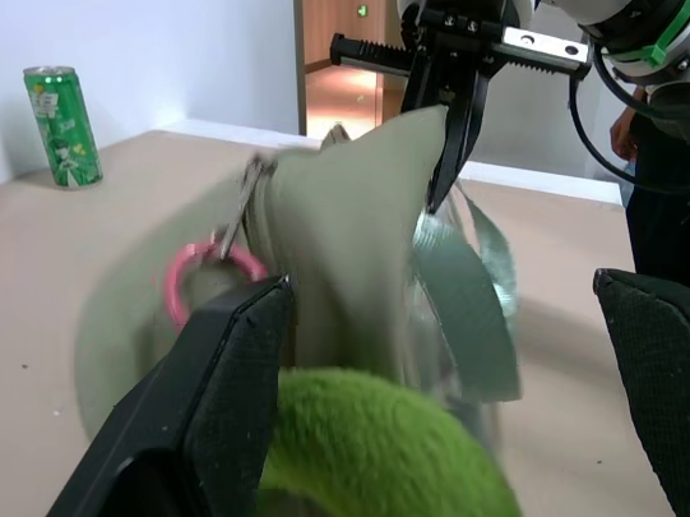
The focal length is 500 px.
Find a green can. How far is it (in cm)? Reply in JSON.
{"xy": [52, 86], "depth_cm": 56.6}
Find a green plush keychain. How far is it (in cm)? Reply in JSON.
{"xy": [416, 494], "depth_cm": 7.4}
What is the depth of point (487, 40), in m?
0.220
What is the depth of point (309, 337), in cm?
11.3
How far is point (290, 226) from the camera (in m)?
0.115
